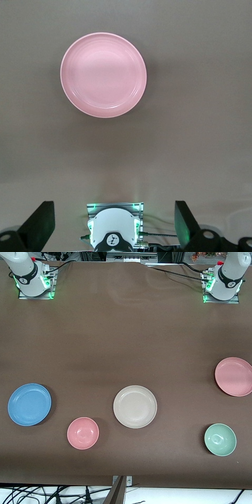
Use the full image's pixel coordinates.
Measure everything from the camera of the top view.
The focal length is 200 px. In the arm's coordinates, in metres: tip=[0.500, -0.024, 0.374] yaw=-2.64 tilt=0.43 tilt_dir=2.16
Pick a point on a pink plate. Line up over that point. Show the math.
Pink plate: at (104, 74)
Going straight down, the gripper lands at: (116, 77)
Gap right in the image ≈ -0.029 m
Gap up in the image ≈ 0.009 m
Image right, in the arm's axes = (cos(yaw), sin(yaw)) = (cos(-2.64), sin(-2.64)) = (-0.877, -0.481)
Image up, in the arm's axes = (-sin(yaw), cos(yaw)) = (0.481, -0.877)
Move = gap right * image right + gap up * image up = -0.029 * (-0.877, -0.481) + 0.009 * (0.481, -0.877) = (0.030, 0.006) m
Goal = tip + move = (0.500, -0.024) + (0.030, 0.006) = (0.530, -0.018) m
Distance to move = sqrt(0.030^2 + 0.006^2) = 0.031 m
Lined up to begin with (within 0.02 m)? 0.031 >= 0.02, so no
